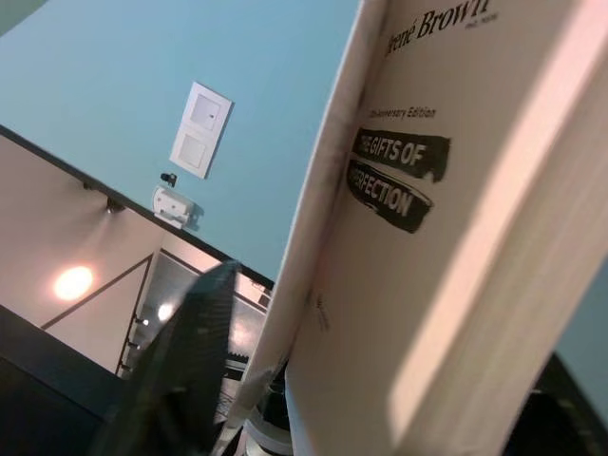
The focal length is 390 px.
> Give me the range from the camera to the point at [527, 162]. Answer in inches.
2.5 inches
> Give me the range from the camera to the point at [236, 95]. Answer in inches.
27.0 inches
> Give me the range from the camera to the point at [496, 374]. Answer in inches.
2.4 inches
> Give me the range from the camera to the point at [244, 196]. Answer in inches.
29.3 inches
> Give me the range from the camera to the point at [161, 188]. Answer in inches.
31.5 inches
